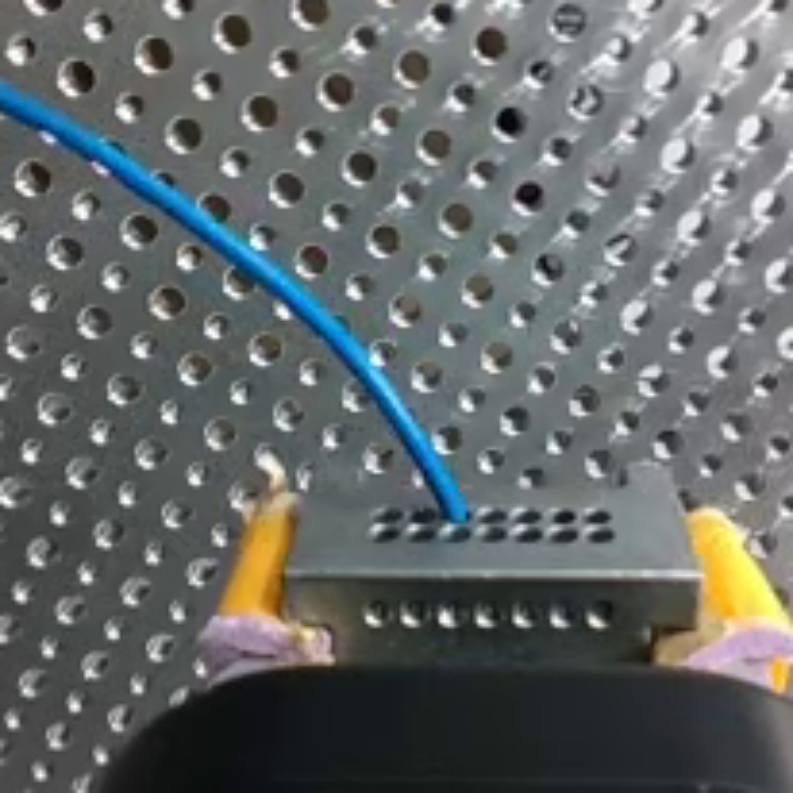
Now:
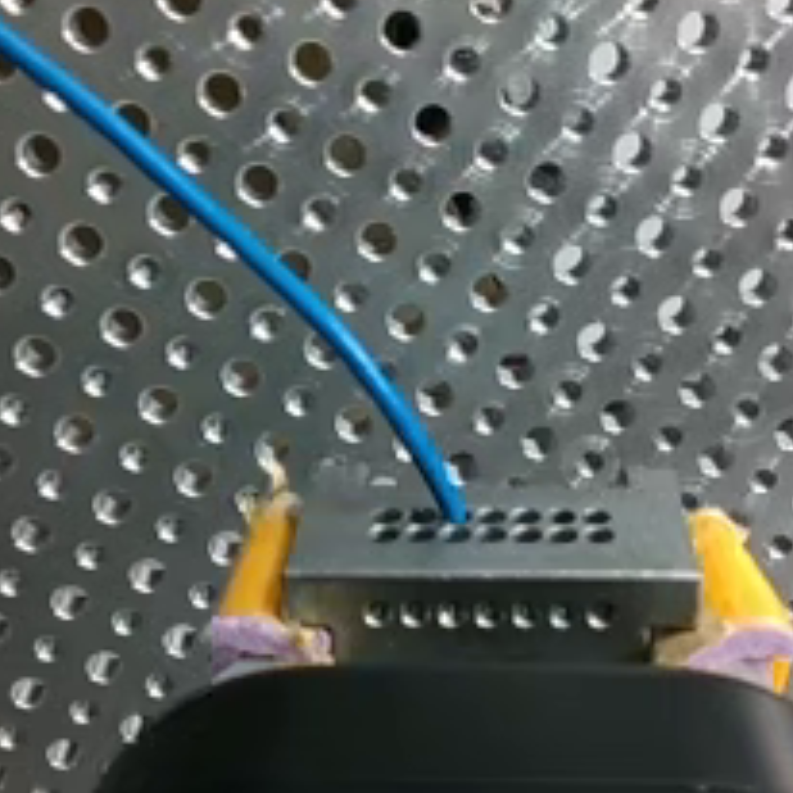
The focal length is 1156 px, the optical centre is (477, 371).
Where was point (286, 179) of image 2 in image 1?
[406, 236]
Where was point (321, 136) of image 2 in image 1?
[437, 203]
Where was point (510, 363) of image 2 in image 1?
[580, 395]
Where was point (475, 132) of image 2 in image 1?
[563, 205]
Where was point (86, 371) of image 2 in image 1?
[232, 384]
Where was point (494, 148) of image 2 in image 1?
[578, 218]
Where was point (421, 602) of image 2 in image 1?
moved
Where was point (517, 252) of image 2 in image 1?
[592, 304]
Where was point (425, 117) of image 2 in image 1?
[522, 190]
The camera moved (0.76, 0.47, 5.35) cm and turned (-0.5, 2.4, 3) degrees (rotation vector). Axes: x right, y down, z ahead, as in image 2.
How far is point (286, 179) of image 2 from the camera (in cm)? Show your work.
In image 1: (406, 236)
Lens distortion: small
Without the rotation = (406, 236) rotated by (0.5, -2.4, -3) degrees = (350, 230)
Shift in x = 350 − 286 = 64 px
Pixels from centre = 350 − 477 = -127 px
Depth = (focal length × move right − pixels from centre × move ahead) ÷ shift = (1156 × 0.76 − (-127) × 5.35) ÷ 64 = (878.56 − (-679.45)) ÷ 64 = 1558.01 ÷ 64 = 24.3 cm
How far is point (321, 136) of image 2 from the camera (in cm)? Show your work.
In image 1: (437, 203)
Lens distortion: small
Without the rotation = (437, 203) rotated by (0.5, -2.4, -3) degrees = (379, 196)
Shift in y = 196 − 136 = 60 px
Pixels from centre = 196 − 371 = -175 px
Depth = (focal length × move down − pixels from centre × move ahead) ÷ shift = (1156 × 0.47 − (-175) × 5.35) ÷ 60 = (543.32 − (-936.25)) ÷ 60 = 1479.57 ÷ 60 = 24.7 cm
